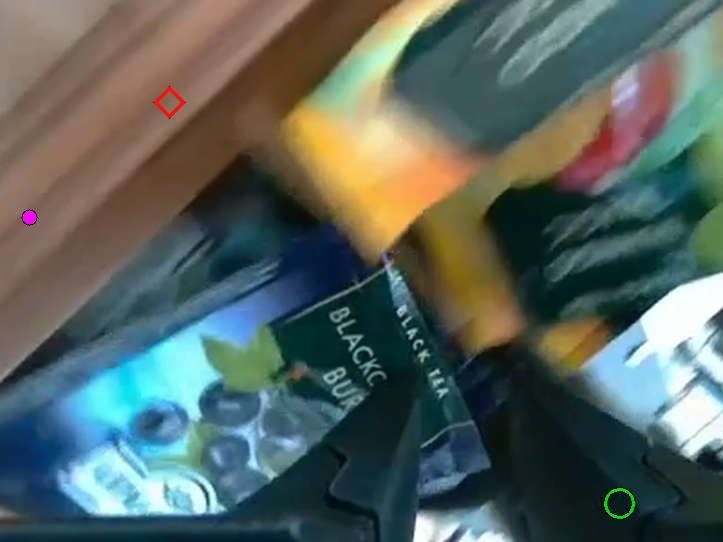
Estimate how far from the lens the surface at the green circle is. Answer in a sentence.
From the lens, the surface at the green circle is about 59 mm away.
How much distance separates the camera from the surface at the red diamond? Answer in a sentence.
The surface at the red diamond sits 120 mm from the camera.
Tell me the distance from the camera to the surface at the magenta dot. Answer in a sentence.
From where the picture was taken, the surface at the magenta dot is about 123 mm away.
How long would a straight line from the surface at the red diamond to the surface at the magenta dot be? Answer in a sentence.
The direct distance between the surface at the red diamond and the surface at the magenta dot works out to 36 mm.
